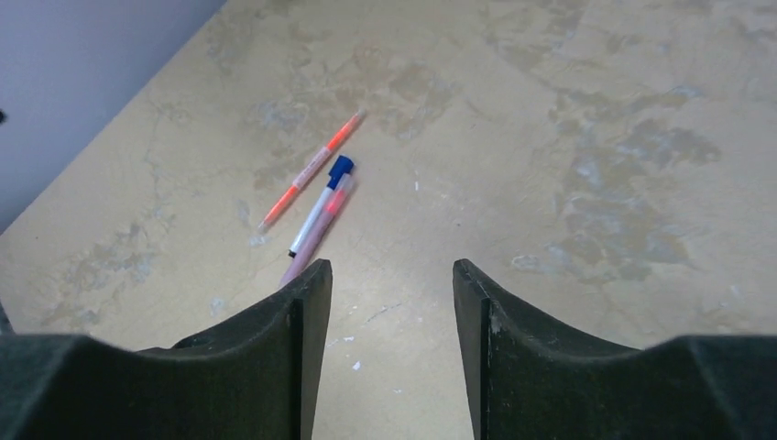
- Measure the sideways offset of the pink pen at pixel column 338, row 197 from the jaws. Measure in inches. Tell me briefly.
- Looks like 2.0 inches left.
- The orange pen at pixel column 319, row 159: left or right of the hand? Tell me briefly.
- My answer: left.
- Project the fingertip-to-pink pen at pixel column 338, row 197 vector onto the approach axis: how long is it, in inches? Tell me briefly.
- Something like 6.5 inches.
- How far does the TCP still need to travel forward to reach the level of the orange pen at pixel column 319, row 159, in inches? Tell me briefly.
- 8.2 inches from the fingertips.
